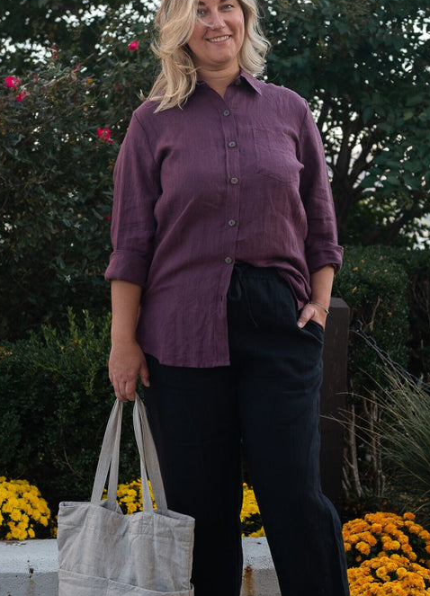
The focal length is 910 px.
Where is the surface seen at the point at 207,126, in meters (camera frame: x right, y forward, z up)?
(-0.02, 2.35, 0.44)

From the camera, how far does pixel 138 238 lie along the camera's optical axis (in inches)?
92.3

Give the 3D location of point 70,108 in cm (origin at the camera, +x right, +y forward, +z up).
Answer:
(-71, 452, 94)

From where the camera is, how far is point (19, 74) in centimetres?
658

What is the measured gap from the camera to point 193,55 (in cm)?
243

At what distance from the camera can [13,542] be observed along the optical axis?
10.4 ft

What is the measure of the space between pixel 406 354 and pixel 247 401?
2184 millimetres

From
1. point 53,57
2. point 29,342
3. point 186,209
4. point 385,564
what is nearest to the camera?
point 186,209

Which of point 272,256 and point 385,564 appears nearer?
point 272,256

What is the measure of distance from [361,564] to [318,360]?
1.09 m

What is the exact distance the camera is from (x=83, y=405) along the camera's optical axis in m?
3.48

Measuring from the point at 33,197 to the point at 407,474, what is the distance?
209 cm

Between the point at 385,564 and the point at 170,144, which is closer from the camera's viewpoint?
the point at 170,144

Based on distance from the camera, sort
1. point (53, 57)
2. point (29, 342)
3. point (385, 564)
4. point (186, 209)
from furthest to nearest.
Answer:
point (53, 57)
point (29, 342)
point (385, 564)
point (186, 209)

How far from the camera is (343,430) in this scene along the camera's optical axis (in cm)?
352

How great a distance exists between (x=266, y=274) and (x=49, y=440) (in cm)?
150

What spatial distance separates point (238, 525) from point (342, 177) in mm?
4332

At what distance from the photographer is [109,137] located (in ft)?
15.0

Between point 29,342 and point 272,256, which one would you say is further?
point 29,342

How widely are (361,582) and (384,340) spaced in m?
1.45

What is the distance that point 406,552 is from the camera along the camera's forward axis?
3.16 meters

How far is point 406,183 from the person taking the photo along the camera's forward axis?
5.38 m

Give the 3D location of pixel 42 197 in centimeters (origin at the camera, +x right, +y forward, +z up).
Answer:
(-80, 425, 47)
